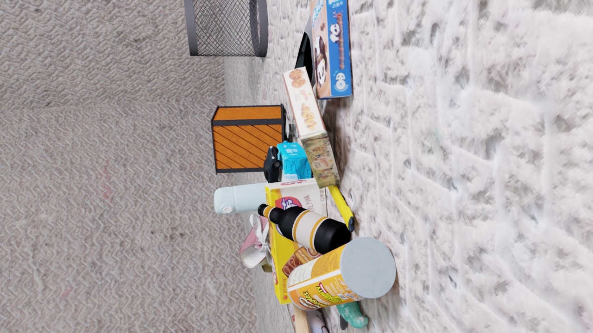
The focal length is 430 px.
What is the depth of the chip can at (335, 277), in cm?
61.0
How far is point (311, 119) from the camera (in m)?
0.673
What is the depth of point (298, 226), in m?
0.696
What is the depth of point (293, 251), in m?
0.803
